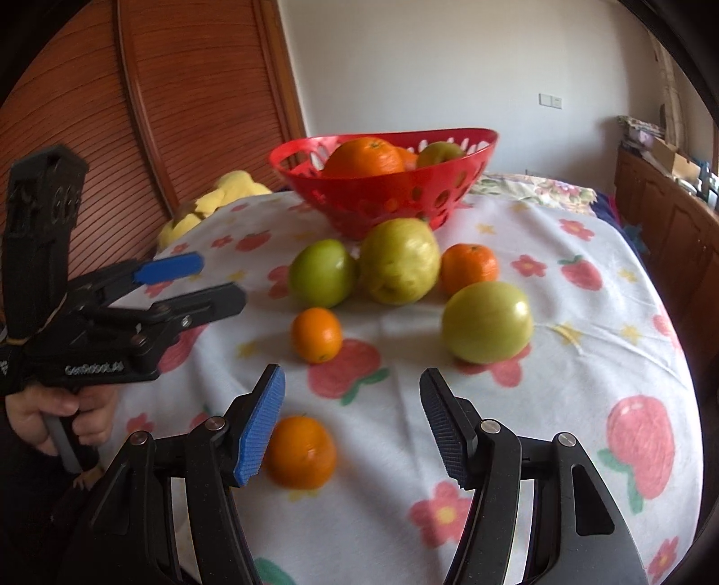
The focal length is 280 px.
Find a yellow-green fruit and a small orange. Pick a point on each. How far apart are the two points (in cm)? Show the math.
Yellow-green fruit: at (400, 257), depth ≈ 17.0 cm
Small orange: at (300, 456), depth ≈ 10.5 cm
Offset in the image plane ≈ 10.7 cm
Depth offset = 17.0 − 10.5 = 6.5 cm
Straight-line distance = √(offset in the image plane² + depth offset²) = √(10.7² + 6.5²) = 12.5 cm
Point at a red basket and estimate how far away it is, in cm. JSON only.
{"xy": [428, 194], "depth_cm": 20.3}
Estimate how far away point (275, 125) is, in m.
1.08
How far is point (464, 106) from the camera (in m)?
1.47
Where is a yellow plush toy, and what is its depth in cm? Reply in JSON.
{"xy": [236, 186], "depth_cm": 69.1}
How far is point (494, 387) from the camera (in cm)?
14.2
